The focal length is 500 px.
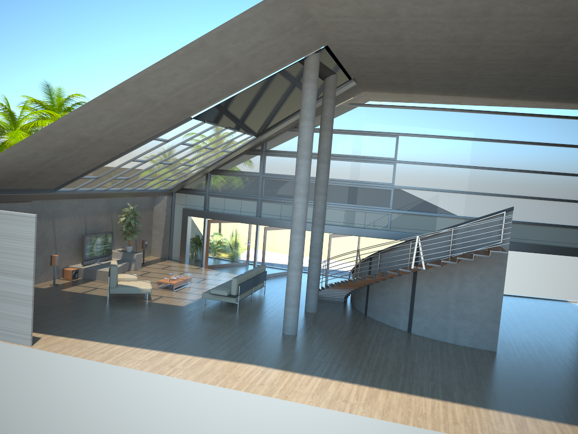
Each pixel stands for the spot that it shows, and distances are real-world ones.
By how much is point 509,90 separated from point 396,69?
4.23 meters

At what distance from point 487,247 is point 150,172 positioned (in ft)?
35.0

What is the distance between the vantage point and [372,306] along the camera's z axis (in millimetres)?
14658

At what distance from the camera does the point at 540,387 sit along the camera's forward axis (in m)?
10.4

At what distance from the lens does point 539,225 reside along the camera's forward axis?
1740cm

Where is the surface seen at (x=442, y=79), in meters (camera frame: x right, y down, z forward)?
(4.53, -4.04, 14.78)

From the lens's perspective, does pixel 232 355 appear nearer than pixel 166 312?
Yes

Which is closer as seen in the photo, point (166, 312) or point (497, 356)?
point (497, 356)

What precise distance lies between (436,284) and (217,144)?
8.26 m

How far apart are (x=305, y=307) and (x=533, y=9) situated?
9.63 metres

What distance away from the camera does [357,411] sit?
28.5 feet

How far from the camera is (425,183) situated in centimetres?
1774

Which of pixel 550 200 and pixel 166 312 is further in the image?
pixel 550 200

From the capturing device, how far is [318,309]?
15.1 metres

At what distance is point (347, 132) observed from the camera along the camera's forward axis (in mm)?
18121

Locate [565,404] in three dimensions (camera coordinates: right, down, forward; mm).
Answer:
(5323, 3616, 9644)

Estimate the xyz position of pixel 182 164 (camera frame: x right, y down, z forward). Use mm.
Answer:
(-3652, -1811, 17179)

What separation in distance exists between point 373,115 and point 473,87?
3.62m

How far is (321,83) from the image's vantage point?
47.9 feet

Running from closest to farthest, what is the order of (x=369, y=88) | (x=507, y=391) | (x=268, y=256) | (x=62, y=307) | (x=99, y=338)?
(x=507, y=391)
(x=99, y=338)
(x=62, y=307)
(x=369, y=88)
(x=268, y=256)

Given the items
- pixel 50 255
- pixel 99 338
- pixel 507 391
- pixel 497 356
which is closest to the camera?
pixel 507 391

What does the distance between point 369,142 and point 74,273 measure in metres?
11.1

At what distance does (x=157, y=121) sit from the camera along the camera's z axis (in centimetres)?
1220
